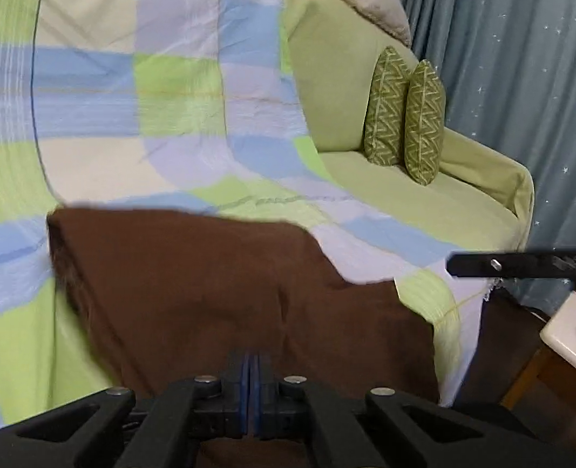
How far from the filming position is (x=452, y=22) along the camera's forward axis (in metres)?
1.452

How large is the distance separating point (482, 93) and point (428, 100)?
60.7 cm

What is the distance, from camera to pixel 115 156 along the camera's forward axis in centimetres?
55.2

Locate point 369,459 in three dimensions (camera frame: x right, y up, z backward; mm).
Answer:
(15, -40, -63)

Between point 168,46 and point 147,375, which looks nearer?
point 147,375

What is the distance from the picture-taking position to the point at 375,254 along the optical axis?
1.765ft

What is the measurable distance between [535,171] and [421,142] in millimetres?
658

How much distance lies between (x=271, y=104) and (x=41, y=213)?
1.678ft

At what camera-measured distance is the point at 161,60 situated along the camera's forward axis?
0.610 meters

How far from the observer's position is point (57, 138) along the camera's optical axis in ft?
1.618

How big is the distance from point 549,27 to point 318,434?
1.819 meters

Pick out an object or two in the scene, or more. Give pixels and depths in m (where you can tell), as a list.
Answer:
- green sofa (394, 190): 1.010 m
- brown cloth (232, 293)

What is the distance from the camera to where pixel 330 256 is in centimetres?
49.9

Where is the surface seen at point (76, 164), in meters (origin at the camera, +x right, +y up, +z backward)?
(-0.293, 0.104, -0.505)

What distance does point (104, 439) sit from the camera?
0.222 ft

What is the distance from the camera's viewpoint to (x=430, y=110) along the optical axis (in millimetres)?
1123

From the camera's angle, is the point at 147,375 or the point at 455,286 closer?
the point at 147,375

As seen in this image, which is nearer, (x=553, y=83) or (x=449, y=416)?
(x=449, y=416)
